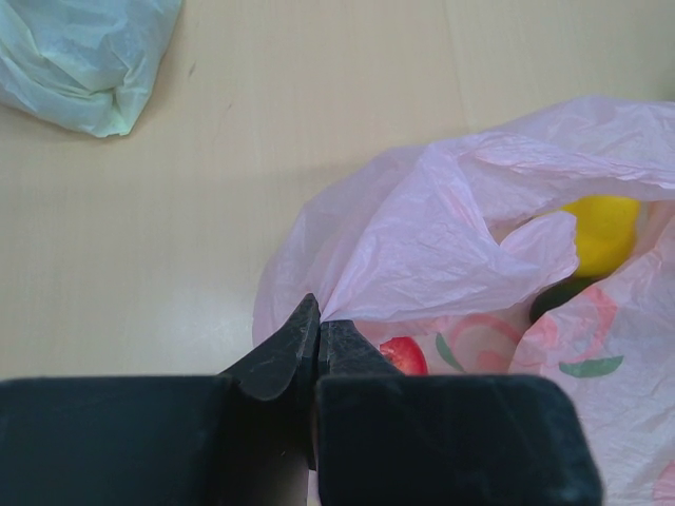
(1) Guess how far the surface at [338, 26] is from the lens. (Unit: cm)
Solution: about 39.8 cm
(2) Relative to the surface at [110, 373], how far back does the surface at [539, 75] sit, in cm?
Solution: about 7.5 cm
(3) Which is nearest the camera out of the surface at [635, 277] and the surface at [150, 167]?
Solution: the surface at [635, 277]
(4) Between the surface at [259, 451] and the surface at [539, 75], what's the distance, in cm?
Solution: about 44.4 cm
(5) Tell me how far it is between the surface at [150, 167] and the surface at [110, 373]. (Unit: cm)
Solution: about 17.4 cm
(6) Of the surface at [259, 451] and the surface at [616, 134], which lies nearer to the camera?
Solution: the surface at [259, 451]
